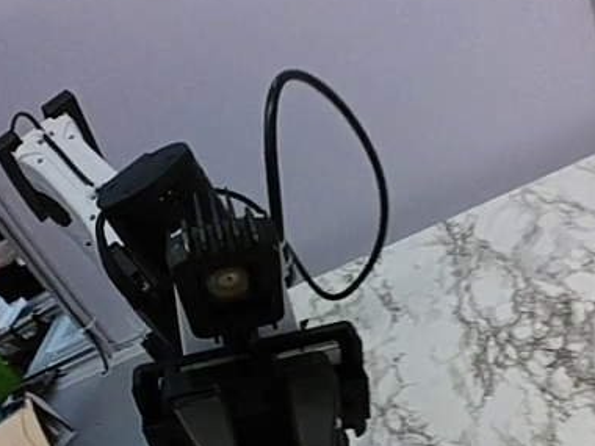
which farther the point at <537, 321> vs the point at <457, 221> = the point at <457, 221>
the point at <387, 16> / the point at <572, 168> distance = 36.9 cm
camera-to-point at <566, 169> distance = 78.1 cm
camera range to the point at <572, 168> = 77.5 cm
the point at <387, 16> distance from viewpoint = 73.7 cm
